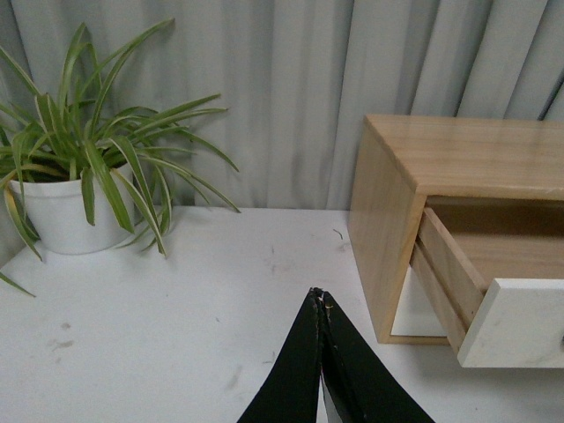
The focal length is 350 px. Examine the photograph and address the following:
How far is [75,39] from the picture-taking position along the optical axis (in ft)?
1.695

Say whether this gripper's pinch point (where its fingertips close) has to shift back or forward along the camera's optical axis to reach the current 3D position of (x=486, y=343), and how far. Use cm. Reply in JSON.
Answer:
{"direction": "forward", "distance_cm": 13.7}

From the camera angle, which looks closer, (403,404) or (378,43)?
(403,404)

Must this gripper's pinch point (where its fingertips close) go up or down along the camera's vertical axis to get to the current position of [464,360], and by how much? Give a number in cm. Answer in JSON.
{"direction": "down", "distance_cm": 8.1}

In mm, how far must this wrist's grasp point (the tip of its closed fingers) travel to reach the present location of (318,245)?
501

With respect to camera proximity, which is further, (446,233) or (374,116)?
(374,116)

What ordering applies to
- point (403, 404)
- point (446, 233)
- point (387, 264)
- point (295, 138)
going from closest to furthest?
1. point (403, 404)
2. point (446, 233)
3. point (387, 264)
4. point (295, 138)

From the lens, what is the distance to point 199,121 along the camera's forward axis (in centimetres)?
60.5

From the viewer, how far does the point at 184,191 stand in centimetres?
68.8

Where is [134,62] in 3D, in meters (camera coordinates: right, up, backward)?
(-0.234, 0.246, -0.555)

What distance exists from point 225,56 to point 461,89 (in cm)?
38.8

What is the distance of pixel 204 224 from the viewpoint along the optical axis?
0.644 metres

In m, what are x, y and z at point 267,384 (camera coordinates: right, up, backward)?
(-0.003, -0.031, -0.065)

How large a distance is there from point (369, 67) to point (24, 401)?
59.8 centimetres

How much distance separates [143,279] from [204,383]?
20.0 cm

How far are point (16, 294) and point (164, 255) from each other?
0.648 feet

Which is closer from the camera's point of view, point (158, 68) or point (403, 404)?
point (403, 404)

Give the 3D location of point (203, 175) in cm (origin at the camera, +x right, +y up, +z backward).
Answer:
(-14.7, 7.7, -65.9)

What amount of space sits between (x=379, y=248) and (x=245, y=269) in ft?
0.690

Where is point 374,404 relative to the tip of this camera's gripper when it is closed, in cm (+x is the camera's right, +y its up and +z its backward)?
(0.7, -1.1, 4.1)

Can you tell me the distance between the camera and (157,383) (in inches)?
14.52

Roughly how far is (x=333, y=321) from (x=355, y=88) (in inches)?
20.93

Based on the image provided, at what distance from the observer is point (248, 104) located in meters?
0.593

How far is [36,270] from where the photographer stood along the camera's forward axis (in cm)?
51.6

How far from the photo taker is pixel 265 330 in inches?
17.19

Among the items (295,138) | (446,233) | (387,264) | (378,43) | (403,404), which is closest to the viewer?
(403,404)

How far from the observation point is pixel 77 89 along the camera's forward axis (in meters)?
0.528
